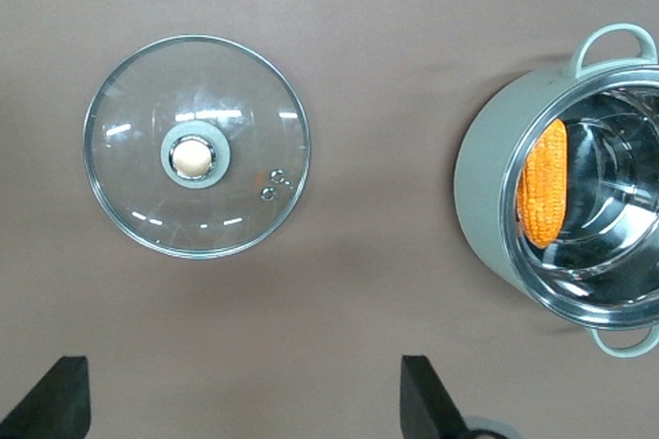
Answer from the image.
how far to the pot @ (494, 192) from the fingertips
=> The pot @ (494, 192) is 37.1 cm away.
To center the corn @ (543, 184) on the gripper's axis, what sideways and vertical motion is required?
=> Jog 26.0 cm right and 1.7 cm up.
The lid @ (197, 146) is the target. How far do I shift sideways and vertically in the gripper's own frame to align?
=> It's 7.1 cm left and 5.2 cm up in the gripper's frame.
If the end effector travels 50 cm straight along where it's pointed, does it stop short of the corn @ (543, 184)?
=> nope
